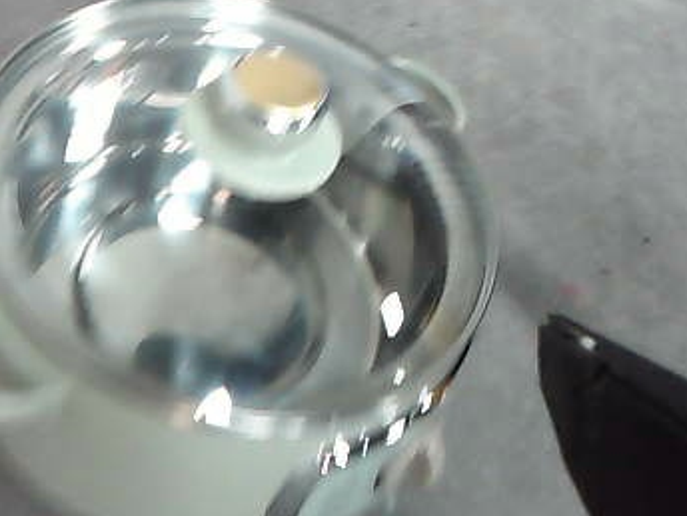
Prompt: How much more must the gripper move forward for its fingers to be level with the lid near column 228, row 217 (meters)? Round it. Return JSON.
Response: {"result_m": 0.37}

